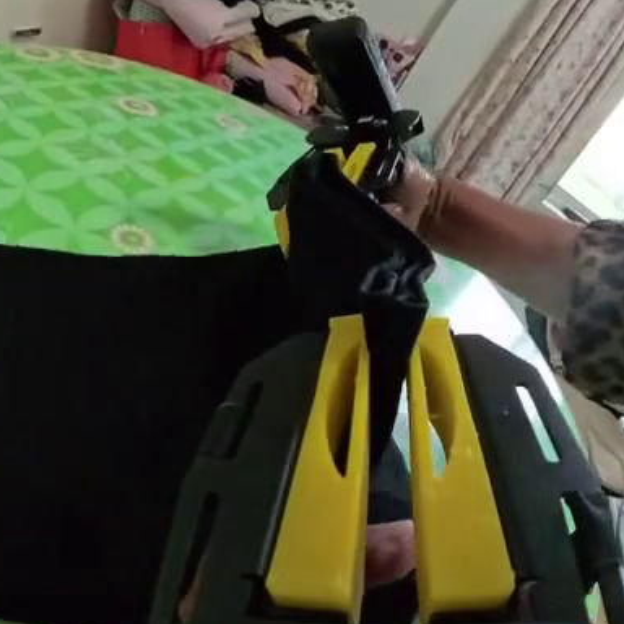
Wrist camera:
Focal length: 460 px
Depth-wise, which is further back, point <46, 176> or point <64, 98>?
It's point <64, 98>.
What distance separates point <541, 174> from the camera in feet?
It's 6.9 ft away.
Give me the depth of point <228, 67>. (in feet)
Point <228, 67> sits about 5.6 ft away.
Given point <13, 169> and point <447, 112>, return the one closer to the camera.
Point <13, 169> sits closer.
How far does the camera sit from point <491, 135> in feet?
It's 6.5 ft away.
